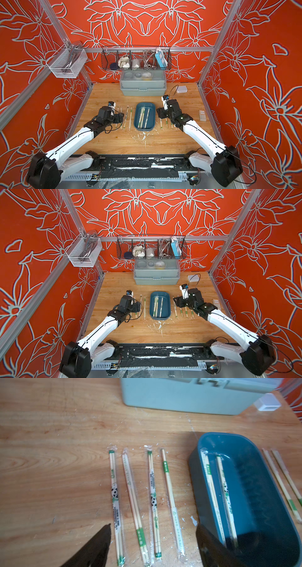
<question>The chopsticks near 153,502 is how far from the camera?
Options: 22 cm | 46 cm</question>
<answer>22 cm</answer>
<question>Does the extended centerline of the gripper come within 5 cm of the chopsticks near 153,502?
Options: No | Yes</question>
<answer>No</answer>
